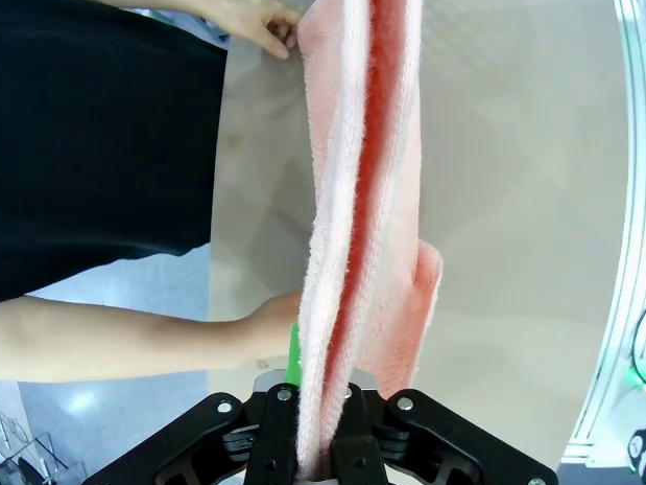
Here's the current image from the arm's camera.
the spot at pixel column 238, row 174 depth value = 55.1 centimeters.
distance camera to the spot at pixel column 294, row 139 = 51.9 centimeters.
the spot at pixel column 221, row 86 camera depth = 56.2 centimeters.
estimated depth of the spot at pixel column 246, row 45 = 53.0 centimeters.
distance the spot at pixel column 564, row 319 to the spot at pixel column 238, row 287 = 47.3 centimeters.
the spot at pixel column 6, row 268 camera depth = 31.3 centimeters.
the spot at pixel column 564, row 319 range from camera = 42.7 centimeters.
